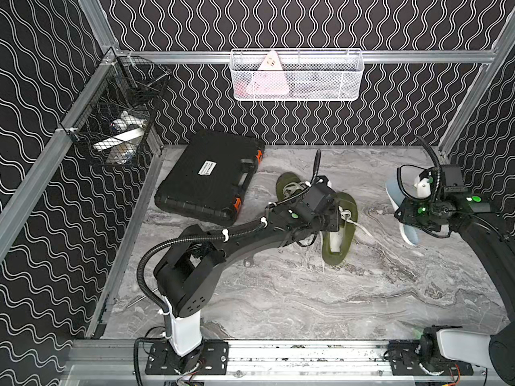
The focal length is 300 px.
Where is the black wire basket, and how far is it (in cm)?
(113, 120), 85.8 cm
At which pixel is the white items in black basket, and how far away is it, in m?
(127, 132), 0.762 m
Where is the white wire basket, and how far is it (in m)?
(317, 80), 0.966 m
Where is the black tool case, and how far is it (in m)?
(206, 174), 1.048 m
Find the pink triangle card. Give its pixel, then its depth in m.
(269, 78), 0.913 m
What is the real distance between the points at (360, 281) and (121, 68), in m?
0.98
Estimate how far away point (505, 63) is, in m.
0.94
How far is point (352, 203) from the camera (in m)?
1.03
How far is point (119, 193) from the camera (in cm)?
100.9
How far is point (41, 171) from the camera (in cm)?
63.7
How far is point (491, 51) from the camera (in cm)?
94.6
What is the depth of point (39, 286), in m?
0.67
